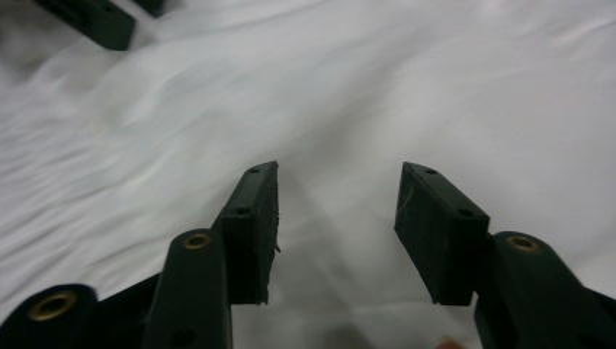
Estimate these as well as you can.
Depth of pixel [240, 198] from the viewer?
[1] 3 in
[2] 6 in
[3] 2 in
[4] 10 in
1
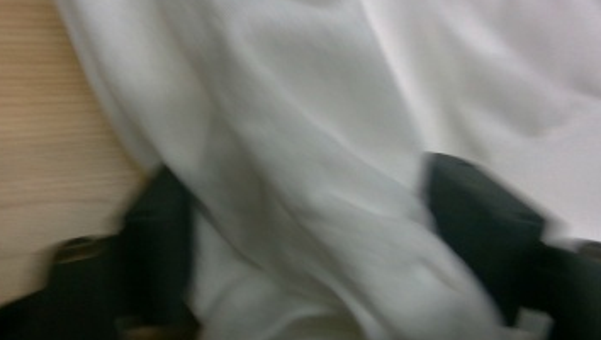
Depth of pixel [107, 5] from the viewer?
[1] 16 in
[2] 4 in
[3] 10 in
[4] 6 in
2
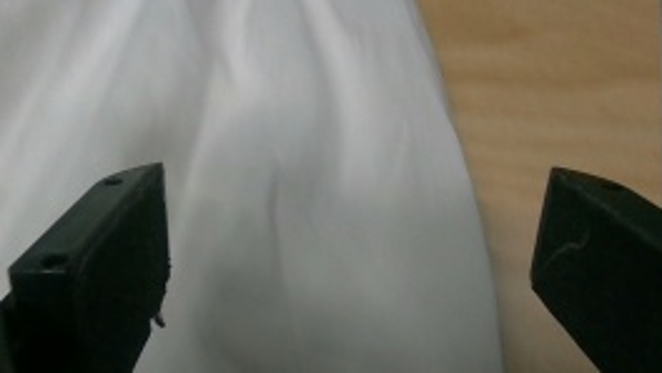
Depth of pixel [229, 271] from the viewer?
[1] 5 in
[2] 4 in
1
